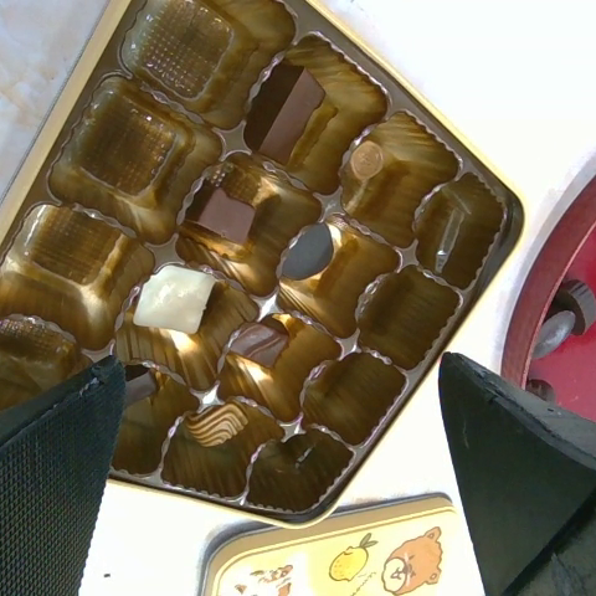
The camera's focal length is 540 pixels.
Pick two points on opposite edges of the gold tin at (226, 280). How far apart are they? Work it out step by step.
Real size ≈ 17.9 cm
Opposite edges: (118, 480), (357, 39)
Size in the image = √((357 - 118)² + (480 - 39)²) = 502 px
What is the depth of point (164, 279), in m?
0.21
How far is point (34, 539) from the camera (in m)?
0.09
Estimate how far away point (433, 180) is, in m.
0.22
